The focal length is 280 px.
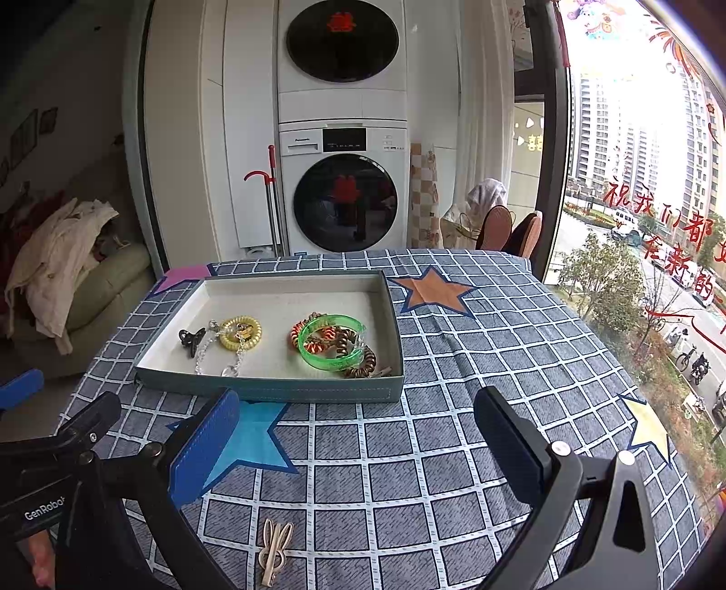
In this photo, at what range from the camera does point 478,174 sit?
103.8cm

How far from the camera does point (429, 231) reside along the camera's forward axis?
4.709ft

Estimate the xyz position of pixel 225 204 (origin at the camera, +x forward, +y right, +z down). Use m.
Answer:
(1.127, -0.598, -0.490)

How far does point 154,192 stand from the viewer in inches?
32.91

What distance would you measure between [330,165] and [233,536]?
4.266 feet

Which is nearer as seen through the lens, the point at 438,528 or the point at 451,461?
the point at 438,528

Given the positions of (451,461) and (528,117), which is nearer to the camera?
(451,461)

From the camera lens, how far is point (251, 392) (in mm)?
244

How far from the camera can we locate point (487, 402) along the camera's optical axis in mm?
90

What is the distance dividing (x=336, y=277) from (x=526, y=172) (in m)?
1.35

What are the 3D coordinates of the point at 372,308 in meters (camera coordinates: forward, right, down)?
(0.382, 0.024, -0.002)

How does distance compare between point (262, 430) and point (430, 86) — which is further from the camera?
point (430, 86)

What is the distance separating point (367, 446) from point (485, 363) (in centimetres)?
16.3

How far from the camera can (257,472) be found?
0.19m

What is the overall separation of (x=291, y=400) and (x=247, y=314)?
0.562ft

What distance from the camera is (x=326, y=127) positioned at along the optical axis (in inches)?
41.17

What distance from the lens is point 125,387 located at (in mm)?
250

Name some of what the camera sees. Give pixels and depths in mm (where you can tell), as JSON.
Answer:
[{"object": "beige hair clip", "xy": [273, 550]}, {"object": "table", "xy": [499, 345], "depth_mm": 312}, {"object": "green bangle", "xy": [331, 343]}, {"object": "shallow teal tray", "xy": [272, 389], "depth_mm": 239}]
